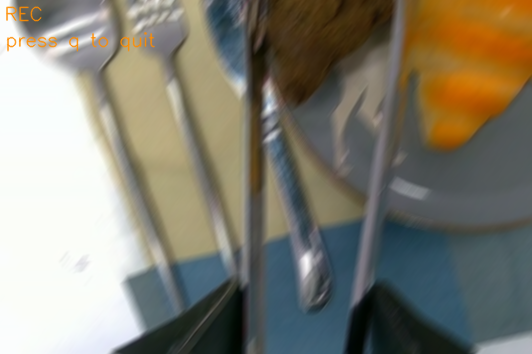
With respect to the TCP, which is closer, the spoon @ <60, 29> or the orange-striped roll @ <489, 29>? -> The orange-striped roll.
